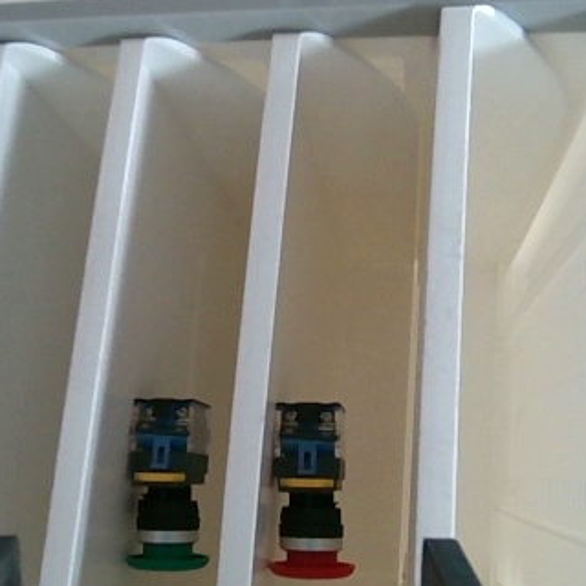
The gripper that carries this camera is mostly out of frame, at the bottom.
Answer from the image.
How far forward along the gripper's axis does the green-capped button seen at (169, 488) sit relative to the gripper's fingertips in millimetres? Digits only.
154
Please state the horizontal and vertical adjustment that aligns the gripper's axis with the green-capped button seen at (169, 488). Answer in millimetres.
left by 33, down by 31
